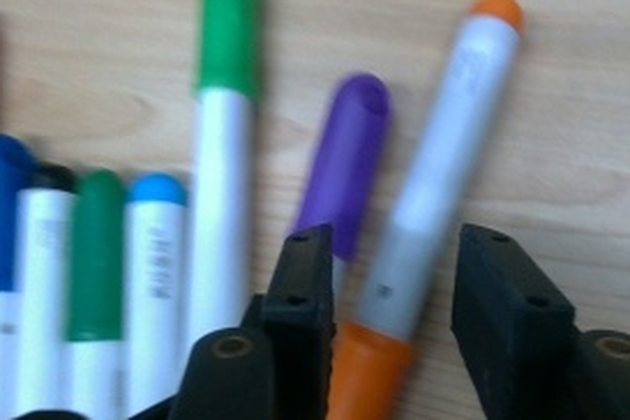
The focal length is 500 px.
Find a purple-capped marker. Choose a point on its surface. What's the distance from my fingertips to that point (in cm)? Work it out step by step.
Where the fingertips would meet: pixel (385, 275), depth ≈ 11.2 cm
Purple-capped marker: pixel (358, 123), depth ≈ 12.3 cm
Ahead = object depth − fingertip depth = 12.3 − 11.2 = 1.1 cm
Right of the fingertips ≈ -0.6 cm
Down from the fingertips ≈ -3.7 cm
Distance = √(ahead² + right² + down²) = √(1.1² + (-0.6)² + (-3.7)²) = 3.9 cm
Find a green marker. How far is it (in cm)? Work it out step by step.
Location: (93, 379)
Edges: (71, 300), (122, 301)
Apparent size = √((122 − 71)² + (301 − 300)²) = 51 px
Real size ≈ 1.3 cm
Depth = focal length × real size ÷ apparent size = 500 × 1.3 ÷ 51 = 12.7 cm
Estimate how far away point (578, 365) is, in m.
0.07
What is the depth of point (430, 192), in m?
0.12
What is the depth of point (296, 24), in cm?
14.8
